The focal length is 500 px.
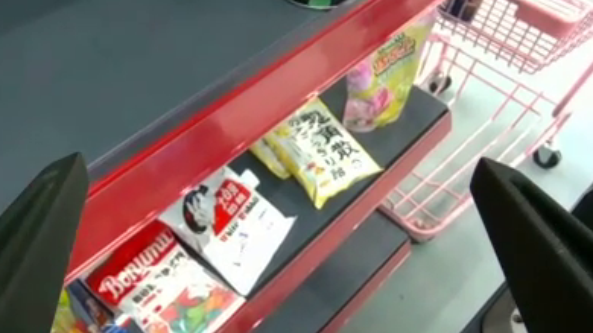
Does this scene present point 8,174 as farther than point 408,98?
No

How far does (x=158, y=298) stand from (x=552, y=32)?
2.174ft

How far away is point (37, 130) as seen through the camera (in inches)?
10.79

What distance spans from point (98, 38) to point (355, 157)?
1.731ft

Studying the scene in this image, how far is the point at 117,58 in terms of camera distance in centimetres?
31.6

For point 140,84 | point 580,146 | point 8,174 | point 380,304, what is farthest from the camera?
point 580,146

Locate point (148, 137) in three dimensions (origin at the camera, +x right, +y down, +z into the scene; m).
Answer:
(-0.085, -0.016, 0.276)

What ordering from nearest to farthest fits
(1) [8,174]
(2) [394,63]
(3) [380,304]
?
(1) [8,174] → (2) [394,63] → (3) [380,304]

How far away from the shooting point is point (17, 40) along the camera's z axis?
1.054 feet

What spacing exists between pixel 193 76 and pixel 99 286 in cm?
39.9

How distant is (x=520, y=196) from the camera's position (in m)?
0.114

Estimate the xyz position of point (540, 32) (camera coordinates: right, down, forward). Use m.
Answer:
(0.352, -0.194, 0.775)

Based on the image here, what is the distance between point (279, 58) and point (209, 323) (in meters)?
0.410

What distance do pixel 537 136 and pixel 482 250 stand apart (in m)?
0.431

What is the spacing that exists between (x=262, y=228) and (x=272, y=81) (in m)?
0.397

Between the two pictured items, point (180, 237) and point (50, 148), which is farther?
point (180, 237)

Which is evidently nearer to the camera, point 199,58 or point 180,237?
point 199,58

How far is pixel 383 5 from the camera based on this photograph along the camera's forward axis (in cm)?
38.6

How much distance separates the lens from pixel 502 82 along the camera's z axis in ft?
5.651

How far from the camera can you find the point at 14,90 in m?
0.292

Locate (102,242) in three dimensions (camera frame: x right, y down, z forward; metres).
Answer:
(-0.108, 0.042, 0.264)

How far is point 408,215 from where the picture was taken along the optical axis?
1.265 m

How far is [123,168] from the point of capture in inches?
10.45
